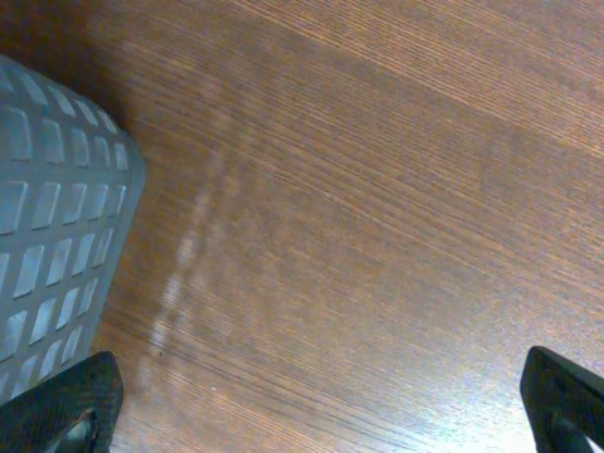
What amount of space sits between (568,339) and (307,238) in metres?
0.203

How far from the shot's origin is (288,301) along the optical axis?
1.026ft

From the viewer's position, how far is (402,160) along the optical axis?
292 mm

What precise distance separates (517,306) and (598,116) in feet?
0.470

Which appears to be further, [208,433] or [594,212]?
[208,433]

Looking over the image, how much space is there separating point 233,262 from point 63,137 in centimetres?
14.6

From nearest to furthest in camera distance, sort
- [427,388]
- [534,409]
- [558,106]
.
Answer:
[534,409] < [558,106] < [427,388]

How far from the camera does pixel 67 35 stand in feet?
1.060

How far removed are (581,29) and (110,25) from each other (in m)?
0.341

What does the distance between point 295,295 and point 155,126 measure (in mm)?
167

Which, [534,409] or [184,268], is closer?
[534,409]

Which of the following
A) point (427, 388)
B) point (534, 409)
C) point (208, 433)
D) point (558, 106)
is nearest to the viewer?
point (534, 409)

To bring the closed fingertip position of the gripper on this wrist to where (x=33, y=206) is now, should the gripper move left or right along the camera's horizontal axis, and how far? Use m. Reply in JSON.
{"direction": "left", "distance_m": 0.129}

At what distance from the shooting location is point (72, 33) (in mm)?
322

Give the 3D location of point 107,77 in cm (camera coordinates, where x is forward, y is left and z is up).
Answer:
(32.1, 14.9, 11.5)

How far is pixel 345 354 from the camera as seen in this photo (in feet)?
1.015

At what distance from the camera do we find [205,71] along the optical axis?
1.013 ft

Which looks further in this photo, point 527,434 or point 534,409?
point 527,434

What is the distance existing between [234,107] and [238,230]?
92mm

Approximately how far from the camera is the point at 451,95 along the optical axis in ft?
0.928

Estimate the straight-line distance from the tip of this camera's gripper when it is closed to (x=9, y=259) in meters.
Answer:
0.170

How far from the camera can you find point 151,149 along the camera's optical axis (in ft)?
1.050

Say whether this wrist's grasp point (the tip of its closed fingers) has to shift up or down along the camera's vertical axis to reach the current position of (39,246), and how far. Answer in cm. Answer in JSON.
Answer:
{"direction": "up", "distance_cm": 2.4}

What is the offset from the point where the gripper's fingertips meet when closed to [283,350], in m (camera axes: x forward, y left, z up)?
(0.222, 0.018, -0.062)

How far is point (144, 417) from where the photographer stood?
13.36 inches

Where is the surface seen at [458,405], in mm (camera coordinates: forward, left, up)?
(299, -118, -135)

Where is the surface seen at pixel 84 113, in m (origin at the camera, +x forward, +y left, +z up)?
(0.240, 0.124, 0.065)
